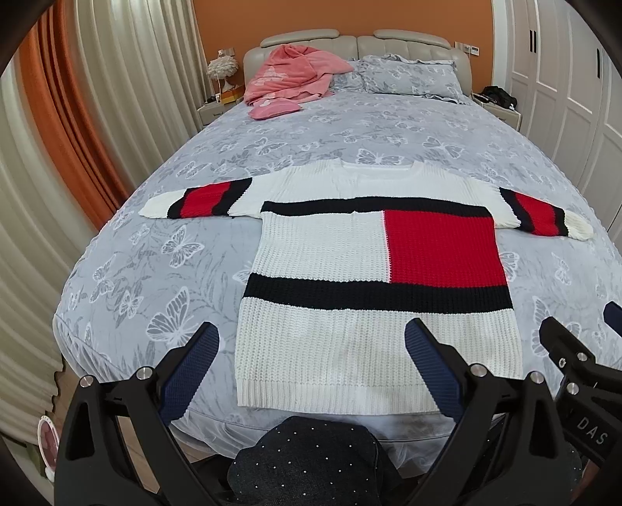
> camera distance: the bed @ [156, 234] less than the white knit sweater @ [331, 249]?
No
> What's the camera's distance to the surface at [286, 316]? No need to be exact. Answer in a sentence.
The depth of the surface at [286, 316] is 327 millimetres.
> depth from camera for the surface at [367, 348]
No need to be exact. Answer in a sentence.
Measured from the camera, the surface at [367, 348] is 284 millimetres away.
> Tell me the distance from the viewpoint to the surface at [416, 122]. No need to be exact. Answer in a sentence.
From the viewpoint of this photo, the surface at [416, 122] is 821 millimetres away.
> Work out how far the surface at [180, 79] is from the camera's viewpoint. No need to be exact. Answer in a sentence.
Seen from the camera, the surface at [180, 79] lies at a depth of 1448 millimetres.
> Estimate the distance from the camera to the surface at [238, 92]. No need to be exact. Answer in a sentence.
The scene depth at the surface at [238, 92] is 1700 millimetres.
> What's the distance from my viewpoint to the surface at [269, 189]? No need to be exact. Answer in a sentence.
From the viewpoint of this photo, the surface at [269, 189] is 537 millimetres away.
